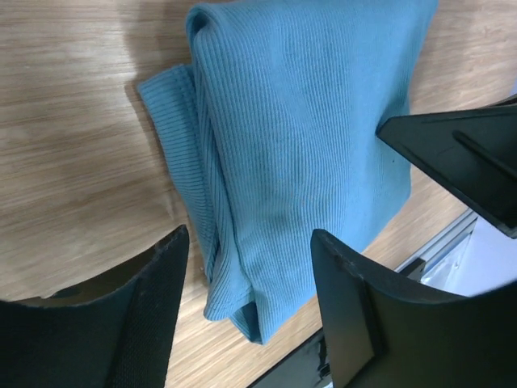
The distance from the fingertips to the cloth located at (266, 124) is 2 inches.
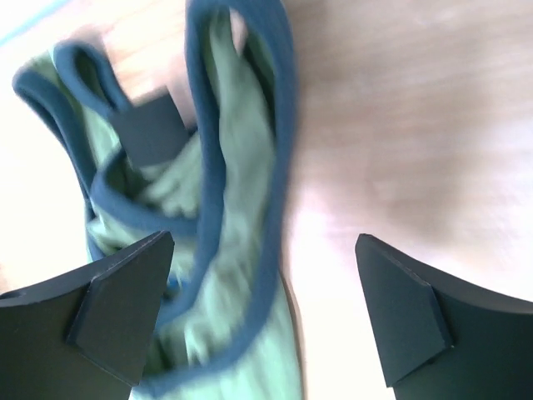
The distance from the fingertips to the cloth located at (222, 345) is 4 inches.
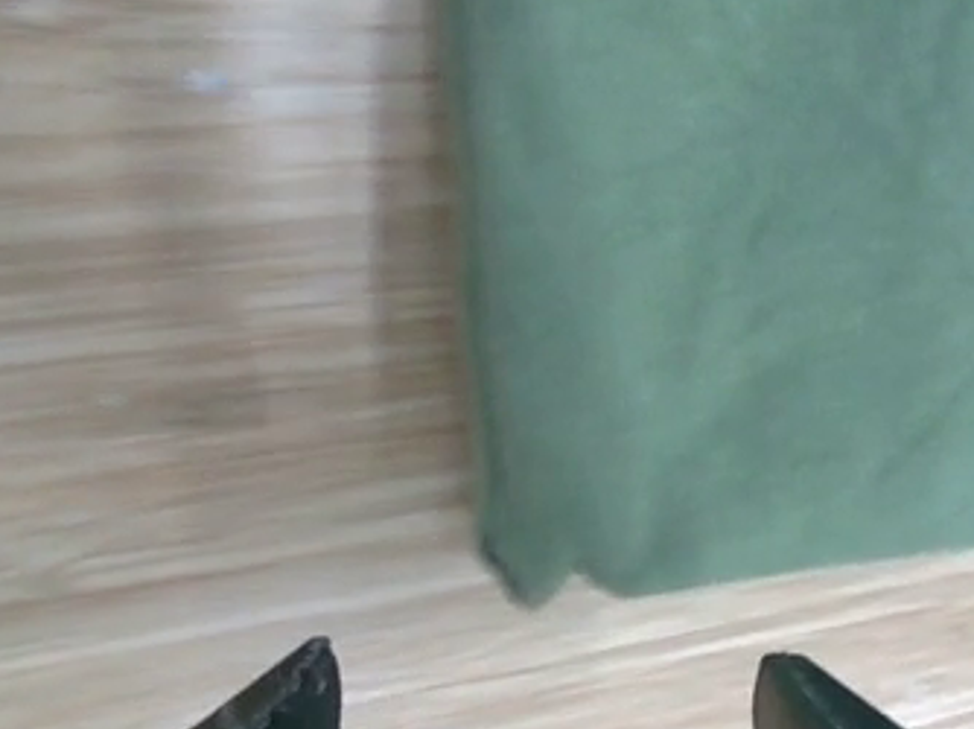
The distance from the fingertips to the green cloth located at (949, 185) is 4 inches.
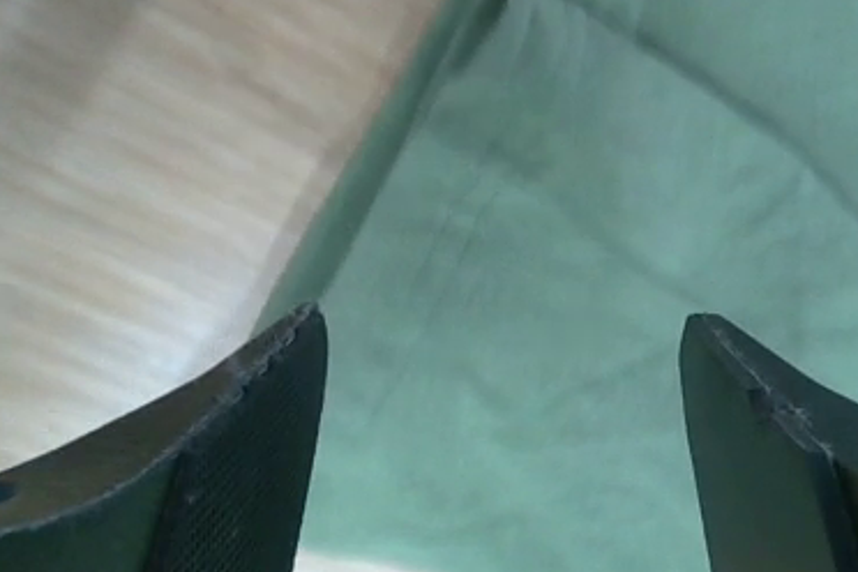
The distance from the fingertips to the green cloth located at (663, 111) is 3 inches.
